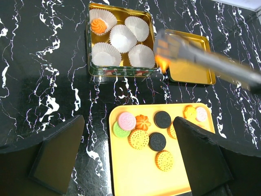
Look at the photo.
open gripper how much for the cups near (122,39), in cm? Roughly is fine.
Around 7 cm.
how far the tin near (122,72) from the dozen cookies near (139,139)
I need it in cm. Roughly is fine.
Around 17 cm.
